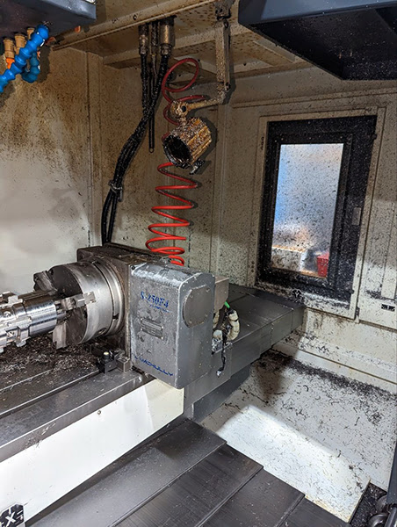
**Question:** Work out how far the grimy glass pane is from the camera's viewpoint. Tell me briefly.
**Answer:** The grimy glass pane sits 6.1 feet from the camera.

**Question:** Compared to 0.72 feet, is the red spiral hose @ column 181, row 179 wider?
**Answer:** No

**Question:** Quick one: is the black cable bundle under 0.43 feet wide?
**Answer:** Yes

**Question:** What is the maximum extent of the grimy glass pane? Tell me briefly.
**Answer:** The longest visible dimension of the grimy glass pane is 1.7 feet.

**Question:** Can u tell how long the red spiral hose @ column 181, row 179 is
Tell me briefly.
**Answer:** In real life, the red spiral hose @ column 181, row 179 is about 2.8 feet long.

